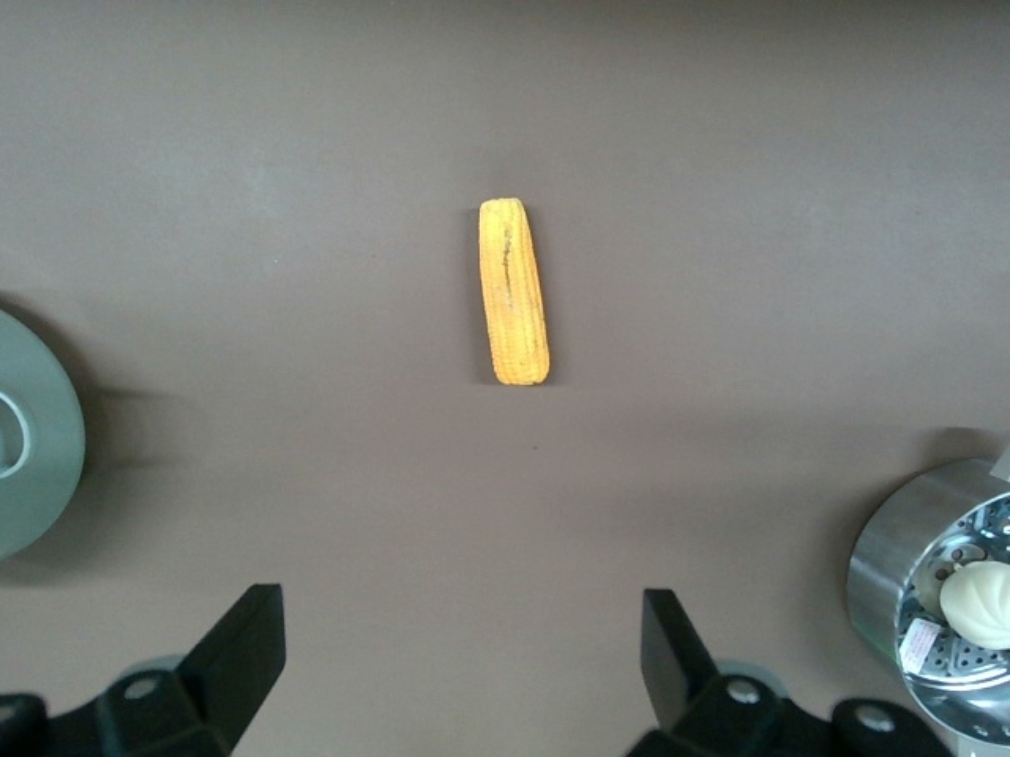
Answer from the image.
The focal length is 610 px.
Next: overall length of the corn. Roughly is fine.
Answer: 0.15 m
How far off is the corn near (x=515, y=314) from the pale bun near (x=979, y=600)? Roughly is fine.
Answer: 0.49 m
Tell me the width of the corn in the real world. Roughly is fine.
Answer: 0.05 m
